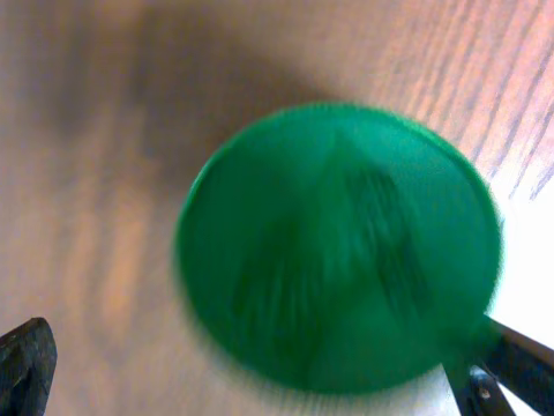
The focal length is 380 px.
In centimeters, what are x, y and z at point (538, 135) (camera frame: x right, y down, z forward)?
(10.0, -2.8, 15.4)

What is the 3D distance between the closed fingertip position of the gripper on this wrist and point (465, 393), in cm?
5.3

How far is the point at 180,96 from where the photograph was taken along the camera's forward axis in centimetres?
16.4

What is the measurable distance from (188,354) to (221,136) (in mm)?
112

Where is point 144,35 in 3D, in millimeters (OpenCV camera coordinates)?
(-59, -77, 160)

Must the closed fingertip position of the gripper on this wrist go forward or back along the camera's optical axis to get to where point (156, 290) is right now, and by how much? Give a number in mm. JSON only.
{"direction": "forward", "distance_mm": 90}

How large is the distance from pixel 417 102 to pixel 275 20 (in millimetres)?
67

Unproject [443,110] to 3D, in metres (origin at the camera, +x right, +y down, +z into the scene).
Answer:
(0.066, -0.039, 0.155)

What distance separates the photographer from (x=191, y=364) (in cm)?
19.2

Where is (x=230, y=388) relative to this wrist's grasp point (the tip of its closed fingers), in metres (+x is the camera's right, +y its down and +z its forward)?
(-0.015, 0.059, 0.098)

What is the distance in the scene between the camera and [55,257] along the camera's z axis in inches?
7.35

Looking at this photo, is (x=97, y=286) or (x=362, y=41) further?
(x=97, y=286)

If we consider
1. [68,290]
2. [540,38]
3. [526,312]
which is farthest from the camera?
[68,290]

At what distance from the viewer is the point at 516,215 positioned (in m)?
0.161

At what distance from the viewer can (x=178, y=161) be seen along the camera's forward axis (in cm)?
17.0

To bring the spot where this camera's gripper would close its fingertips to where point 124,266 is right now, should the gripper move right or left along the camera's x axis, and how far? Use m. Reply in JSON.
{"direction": "left", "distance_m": 0.068}

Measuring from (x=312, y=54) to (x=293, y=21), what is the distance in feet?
0.051

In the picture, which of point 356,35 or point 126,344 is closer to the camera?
point 356,35

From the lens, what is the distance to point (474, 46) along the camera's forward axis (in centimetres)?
15.0

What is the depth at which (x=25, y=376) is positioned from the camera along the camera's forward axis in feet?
0.241

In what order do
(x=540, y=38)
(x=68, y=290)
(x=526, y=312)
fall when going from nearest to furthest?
1. (x=540, y=38)
2. (x=526, y=312)
3. (x=68, y=290)

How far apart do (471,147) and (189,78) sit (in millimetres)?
120

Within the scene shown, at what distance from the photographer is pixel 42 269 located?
18.9 cm

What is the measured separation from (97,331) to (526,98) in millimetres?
224

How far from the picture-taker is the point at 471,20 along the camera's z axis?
14.8cm

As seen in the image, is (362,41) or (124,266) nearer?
(362,41)

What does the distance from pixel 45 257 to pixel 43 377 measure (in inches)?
5.01
